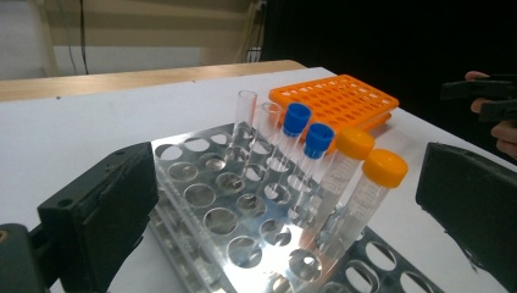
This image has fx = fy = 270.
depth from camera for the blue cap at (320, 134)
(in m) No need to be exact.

Around 0.16 m

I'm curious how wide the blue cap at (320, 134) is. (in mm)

Around 15 mm

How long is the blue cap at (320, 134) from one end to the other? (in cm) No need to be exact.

Around 2 cm

